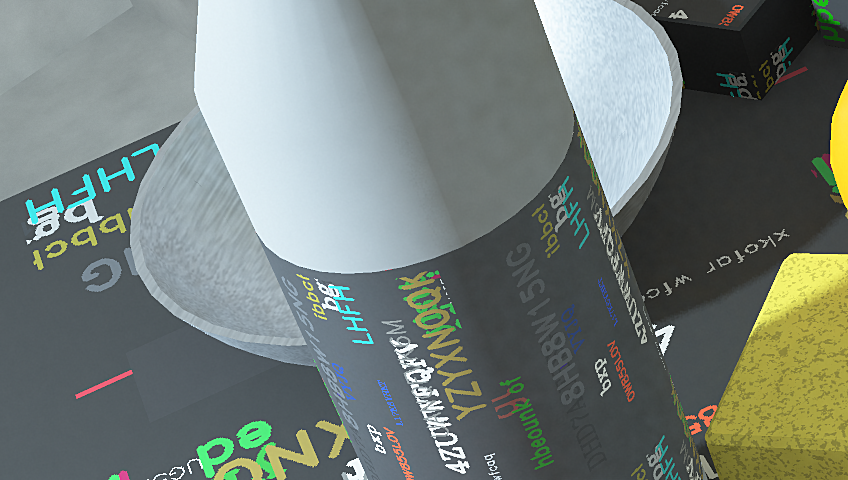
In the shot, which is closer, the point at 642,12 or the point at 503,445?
the point at 503,445

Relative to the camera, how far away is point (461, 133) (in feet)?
2.051

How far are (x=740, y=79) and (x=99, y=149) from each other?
129.8 cm

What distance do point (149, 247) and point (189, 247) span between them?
0.019 meters

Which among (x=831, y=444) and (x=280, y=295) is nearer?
(x=831, y=444)

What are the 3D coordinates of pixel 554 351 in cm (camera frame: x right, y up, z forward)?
(2.9, -2.5, 66.2)

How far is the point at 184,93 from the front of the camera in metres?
2.180

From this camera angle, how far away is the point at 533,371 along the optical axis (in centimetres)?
66.2

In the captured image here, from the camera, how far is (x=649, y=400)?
2.268ft

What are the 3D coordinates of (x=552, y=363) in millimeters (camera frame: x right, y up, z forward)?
(28, -27, 663)

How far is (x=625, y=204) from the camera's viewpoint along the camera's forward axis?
2.667 feet

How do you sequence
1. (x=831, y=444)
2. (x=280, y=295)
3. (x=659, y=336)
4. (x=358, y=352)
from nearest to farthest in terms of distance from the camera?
(x=358, y=352), (x=831, y=444), (x=659, y=336), (x=280, y=295)

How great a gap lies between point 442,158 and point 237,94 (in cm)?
4.5

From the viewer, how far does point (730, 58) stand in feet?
2.946

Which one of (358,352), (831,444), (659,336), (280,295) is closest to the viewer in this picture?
(358,352)

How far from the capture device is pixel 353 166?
0.624m

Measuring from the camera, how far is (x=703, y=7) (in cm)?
90.1

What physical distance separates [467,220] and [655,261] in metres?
0.232

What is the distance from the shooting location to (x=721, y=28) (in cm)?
89.1

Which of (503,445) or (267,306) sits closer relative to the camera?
(503,445)

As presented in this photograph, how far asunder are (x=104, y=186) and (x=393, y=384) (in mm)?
338

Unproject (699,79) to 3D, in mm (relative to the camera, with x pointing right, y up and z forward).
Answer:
(84, 49, 913)

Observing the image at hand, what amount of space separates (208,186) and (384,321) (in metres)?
0.269
